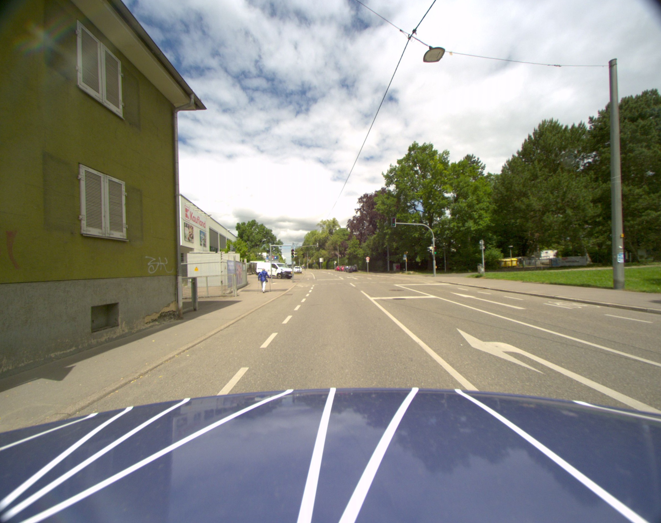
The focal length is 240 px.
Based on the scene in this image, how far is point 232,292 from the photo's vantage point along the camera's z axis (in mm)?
15566

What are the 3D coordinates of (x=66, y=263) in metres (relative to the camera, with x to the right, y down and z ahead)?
(-4.67, 0.04, 4.39)

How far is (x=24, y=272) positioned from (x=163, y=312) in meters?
3.20

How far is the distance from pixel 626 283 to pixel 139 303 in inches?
796

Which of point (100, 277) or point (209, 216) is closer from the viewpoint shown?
point (100, 277)

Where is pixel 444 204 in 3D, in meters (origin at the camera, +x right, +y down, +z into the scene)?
(14.11, -6.89, 29.79)

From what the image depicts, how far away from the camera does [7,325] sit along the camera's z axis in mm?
3580

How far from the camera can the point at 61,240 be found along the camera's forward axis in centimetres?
433

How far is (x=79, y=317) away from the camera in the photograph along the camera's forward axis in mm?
4582

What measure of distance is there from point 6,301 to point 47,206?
1599 mm

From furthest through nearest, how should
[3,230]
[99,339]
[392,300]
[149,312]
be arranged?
[392,300], [149,312], [99,339], [3,230]

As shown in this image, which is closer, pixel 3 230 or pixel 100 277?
pixel 3 230

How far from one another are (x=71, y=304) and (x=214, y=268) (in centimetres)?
1804

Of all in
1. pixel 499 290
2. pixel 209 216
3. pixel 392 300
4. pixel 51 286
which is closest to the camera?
pixel 51 286

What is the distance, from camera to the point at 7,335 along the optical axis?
3587mm

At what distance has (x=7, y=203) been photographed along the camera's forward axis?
3651mm

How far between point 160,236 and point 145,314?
6.90 feet

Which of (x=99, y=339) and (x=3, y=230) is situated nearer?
(x=3, y=230)

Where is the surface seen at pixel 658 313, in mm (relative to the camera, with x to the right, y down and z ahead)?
(9337, 1472, 6733)

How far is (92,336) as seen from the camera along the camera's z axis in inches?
199

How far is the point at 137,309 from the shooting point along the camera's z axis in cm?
586

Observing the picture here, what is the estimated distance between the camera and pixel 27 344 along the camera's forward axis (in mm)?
3789

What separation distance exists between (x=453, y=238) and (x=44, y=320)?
37626 mm
